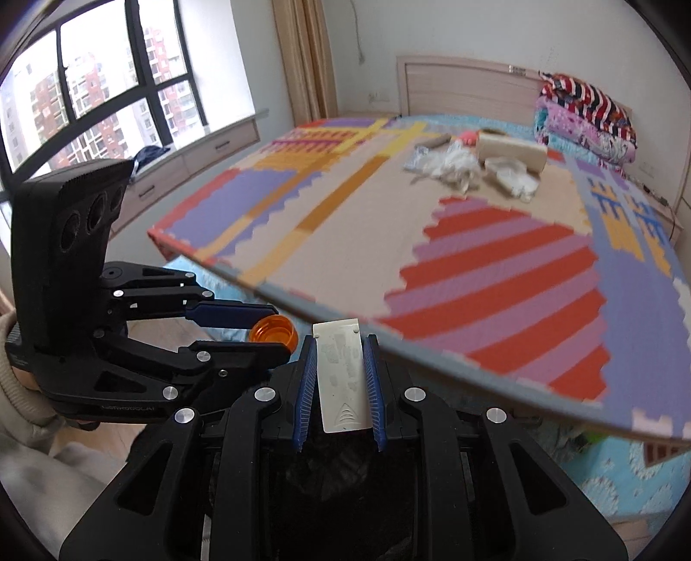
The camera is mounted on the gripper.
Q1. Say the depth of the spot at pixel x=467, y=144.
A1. 35.5 cm

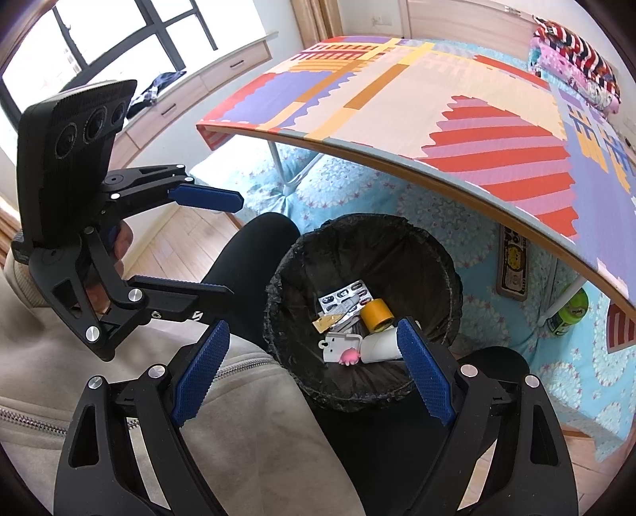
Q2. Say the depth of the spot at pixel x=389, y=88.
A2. 27.9 cm

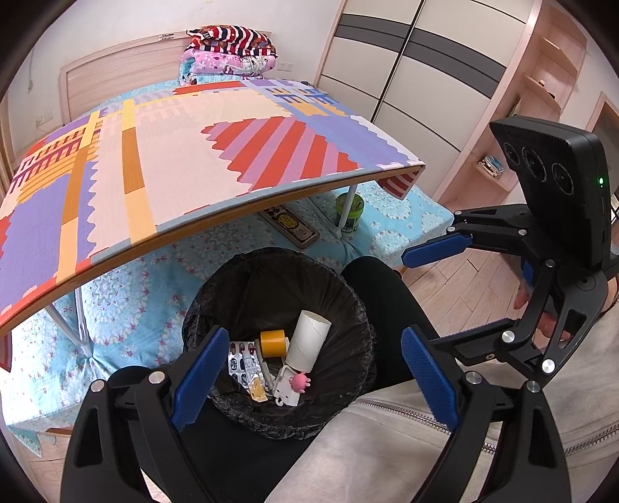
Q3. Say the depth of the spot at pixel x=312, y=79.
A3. 193.6 cm

